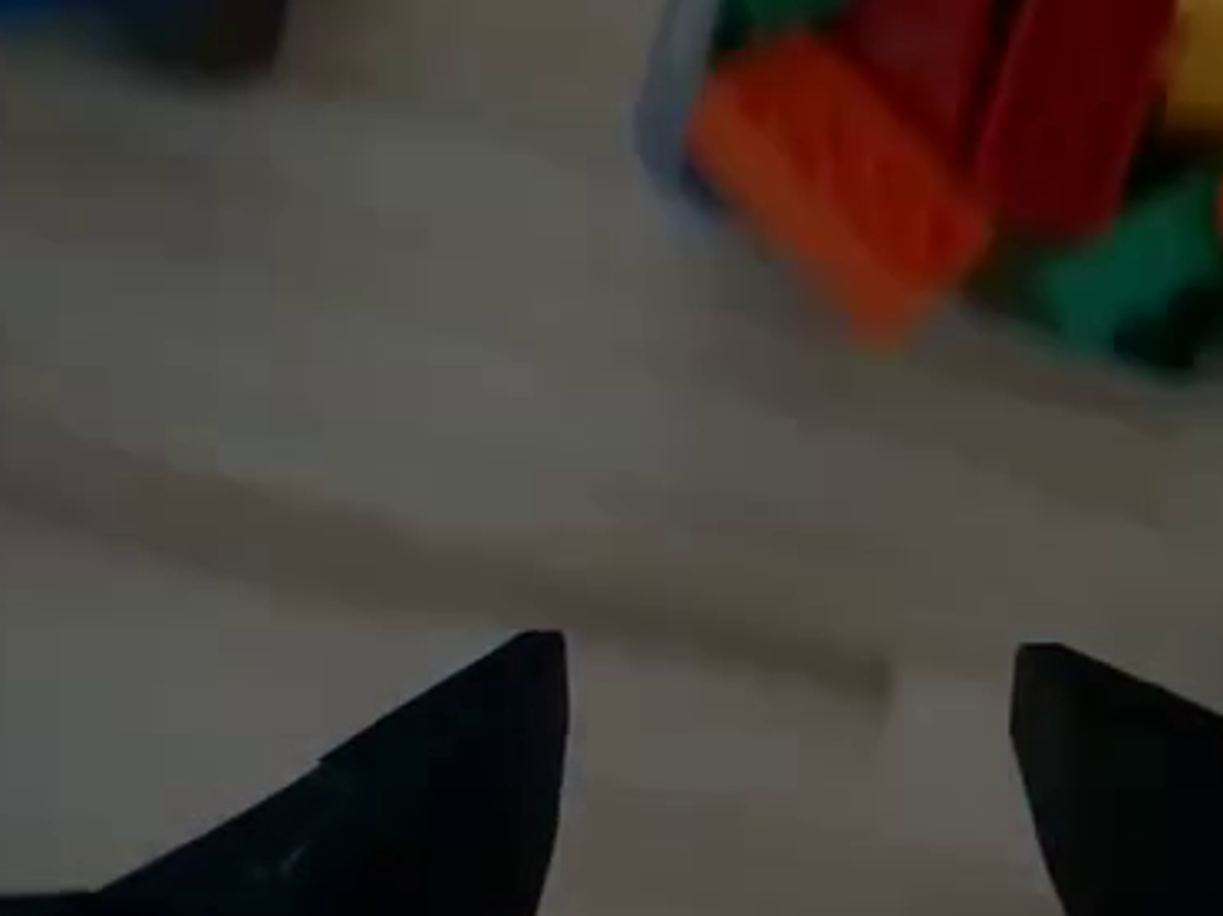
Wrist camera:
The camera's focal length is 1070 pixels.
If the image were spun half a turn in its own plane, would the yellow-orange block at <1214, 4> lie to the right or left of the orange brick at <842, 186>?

left

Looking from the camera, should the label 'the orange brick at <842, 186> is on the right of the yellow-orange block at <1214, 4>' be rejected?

yes

